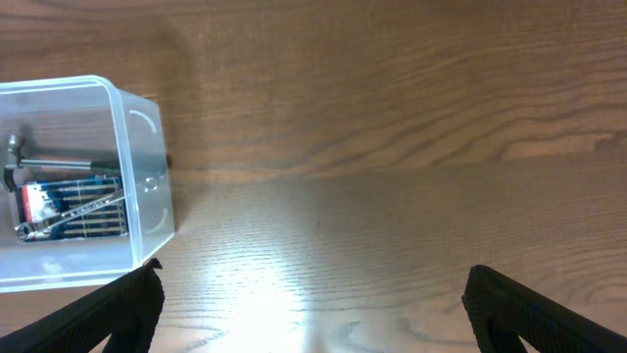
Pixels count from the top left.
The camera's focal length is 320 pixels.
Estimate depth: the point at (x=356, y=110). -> Roughly 35.9 centimeters from the viewpoint.
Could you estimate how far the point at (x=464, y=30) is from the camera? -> Its depth is about 34.6 centimeters.
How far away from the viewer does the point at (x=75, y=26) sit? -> Its depth is about 36.1 centimeters.
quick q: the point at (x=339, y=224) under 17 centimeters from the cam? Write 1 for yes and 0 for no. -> 0
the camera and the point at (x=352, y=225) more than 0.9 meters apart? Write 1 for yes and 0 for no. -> 0
